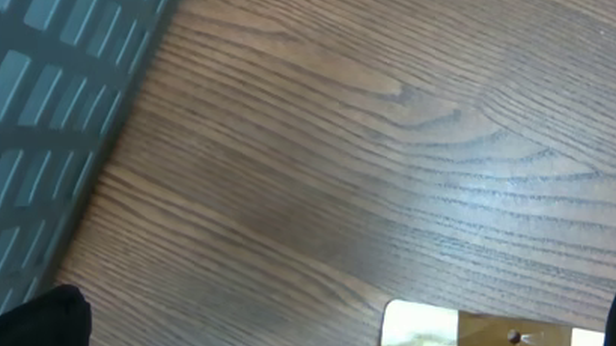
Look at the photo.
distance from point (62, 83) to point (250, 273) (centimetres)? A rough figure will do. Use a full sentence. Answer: The vector from point (62, 83) to point (250, 273) has a length of 15 cm.
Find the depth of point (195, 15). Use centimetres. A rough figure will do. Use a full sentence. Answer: The distance from the camera to point (195, 15) is 32 cm.
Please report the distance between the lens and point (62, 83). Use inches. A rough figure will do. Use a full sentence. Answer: Looking through the camera, point (62, 83) is about 9 in away.
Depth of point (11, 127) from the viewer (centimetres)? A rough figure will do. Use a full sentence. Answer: From the viewpoint of this photo, point (11, 127) is 21 cm away.
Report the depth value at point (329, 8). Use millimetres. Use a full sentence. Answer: The camera is separated from point (329, 8) by 311 mm.
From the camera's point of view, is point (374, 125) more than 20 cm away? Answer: Yes
